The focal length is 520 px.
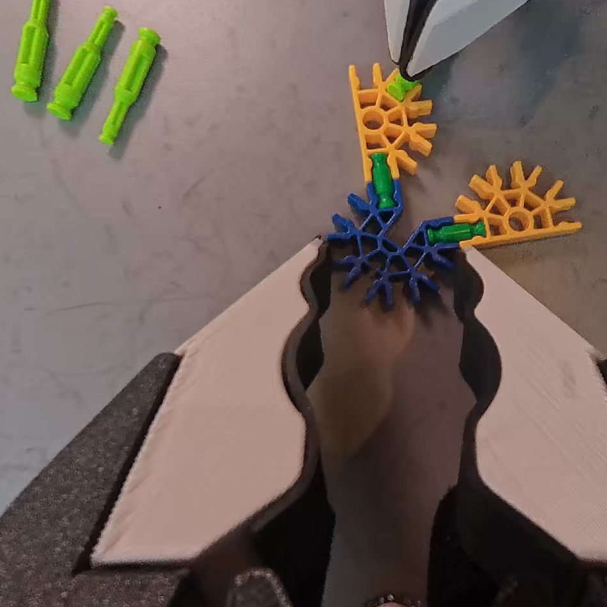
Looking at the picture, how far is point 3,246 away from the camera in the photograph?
0.547 feet

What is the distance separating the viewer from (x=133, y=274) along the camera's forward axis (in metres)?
0.161

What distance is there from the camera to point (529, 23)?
0.161 metres

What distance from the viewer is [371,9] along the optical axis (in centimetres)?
16.8

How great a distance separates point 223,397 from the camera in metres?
0.090

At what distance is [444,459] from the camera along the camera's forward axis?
0.464 feet

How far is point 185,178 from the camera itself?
0.165 metres

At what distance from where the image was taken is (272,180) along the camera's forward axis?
0.531 ft

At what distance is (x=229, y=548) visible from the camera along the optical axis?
0.067 meters
